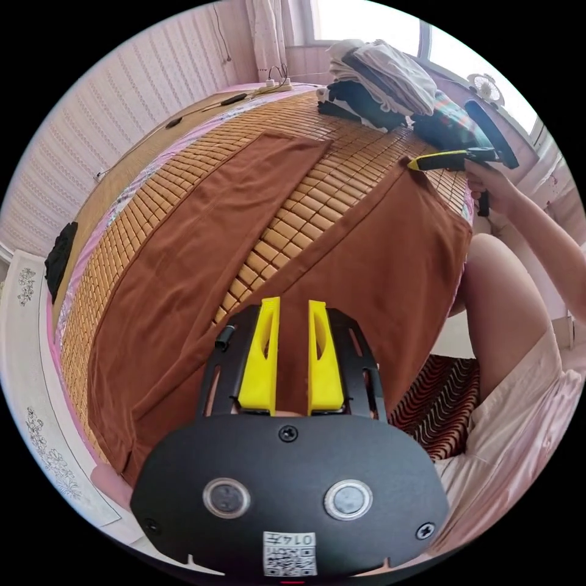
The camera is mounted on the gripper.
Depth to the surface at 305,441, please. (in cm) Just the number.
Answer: 4.4
